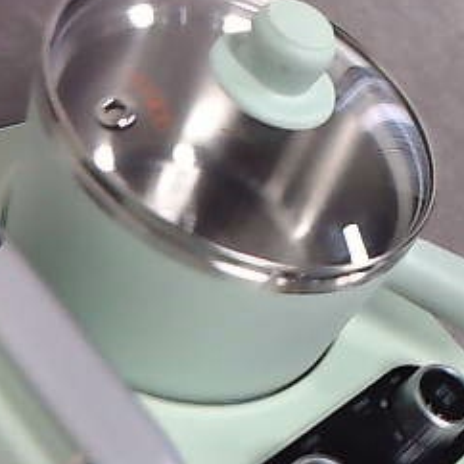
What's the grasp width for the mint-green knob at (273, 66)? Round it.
0.04 metres.

